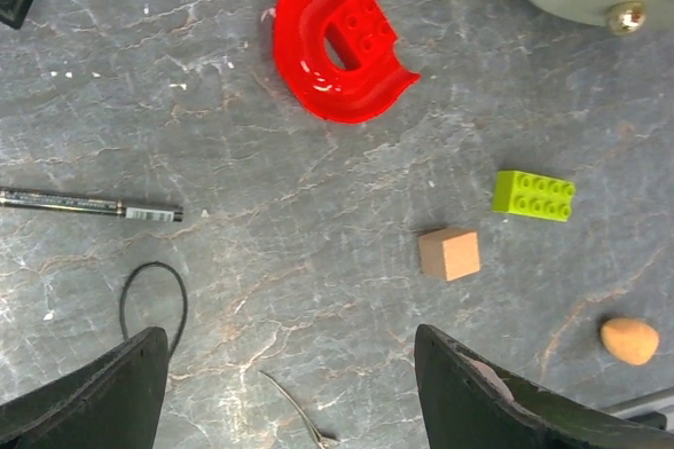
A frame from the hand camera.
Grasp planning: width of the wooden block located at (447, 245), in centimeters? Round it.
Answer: ~4 cm
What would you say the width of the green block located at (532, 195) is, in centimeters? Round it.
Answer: ~3 cm
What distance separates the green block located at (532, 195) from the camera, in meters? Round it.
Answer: ~0.38 m
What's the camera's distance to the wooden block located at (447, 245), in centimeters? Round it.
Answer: ~34 cm
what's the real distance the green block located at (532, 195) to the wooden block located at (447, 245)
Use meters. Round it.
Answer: ~0.09 m
